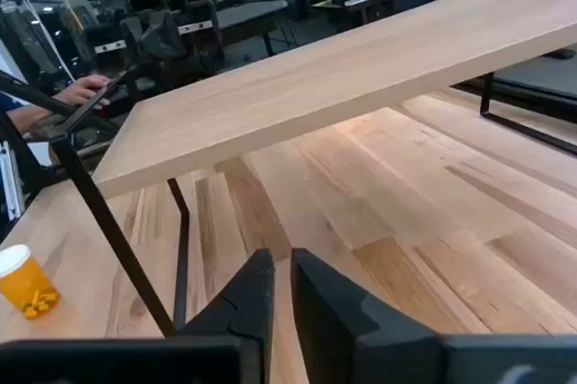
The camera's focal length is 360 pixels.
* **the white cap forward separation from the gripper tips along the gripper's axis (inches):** 7.9
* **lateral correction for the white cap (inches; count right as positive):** -9.5
